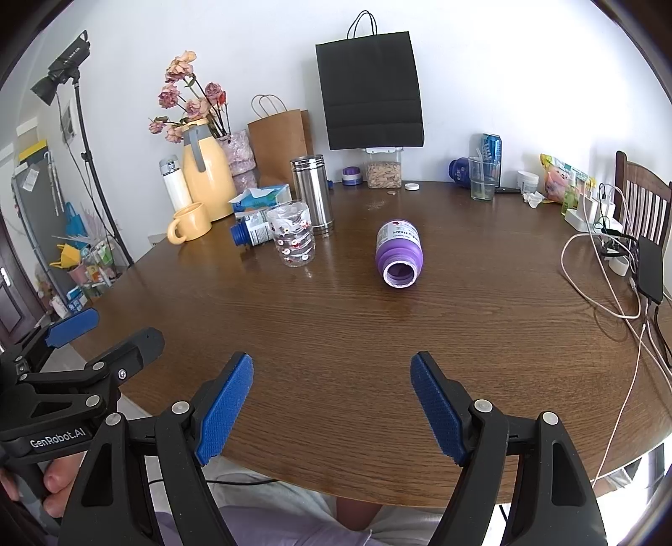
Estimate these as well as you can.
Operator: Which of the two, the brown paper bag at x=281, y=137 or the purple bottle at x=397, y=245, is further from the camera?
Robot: The brown paper bag.
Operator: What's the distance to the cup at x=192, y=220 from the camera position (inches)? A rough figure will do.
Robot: 23 in.
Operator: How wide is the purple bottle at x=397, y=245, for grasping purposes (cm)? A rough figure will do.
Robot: 6 cm.
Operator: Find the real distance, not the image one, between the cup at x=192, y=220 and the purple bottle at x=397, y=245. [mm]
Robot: 534 mm.
